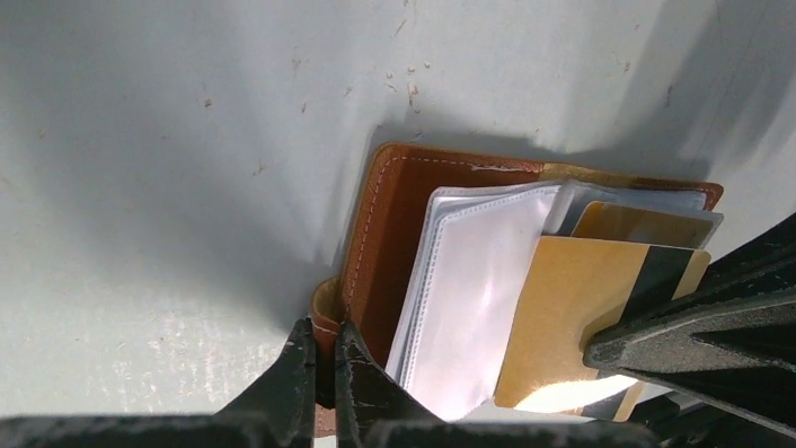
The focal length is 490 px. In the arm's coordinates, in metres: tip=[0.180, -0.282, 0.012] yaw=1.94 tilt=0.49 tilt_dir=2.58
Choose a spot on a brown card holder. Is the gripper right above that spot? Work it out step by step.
Brown card holder: pixel (360, 296)
Spot straight below the gripper: (323, 323)
Offset right in the image ≈ 0.010 m
Offset up in the image ≈ 0.011 m
Image right, in the arm's axes = (cos(yaw), sin(yaw)) = (cos(1.94), sin(1.94)) = (-0.361, 0.933)
Image up, in the arm's axes = (-sin(yaw), cos(yaw)) = (-0.933, -0.361)
Move = offset right × image right + offset up × image up = 0.010 × (-0.361, 0.933) + 0.011 × (-0.933, -0.361) = (-0.014, 0.005) m
Target = tip + move = (0.180, -0.282) + (-0.014, 0.005) = (0.166, -0.277) m
Distance to move = √((-0.014)² + 0.005²) = 0.015 m
Lined up (within 0.02 m)? 0.015 < 0.02, so yes
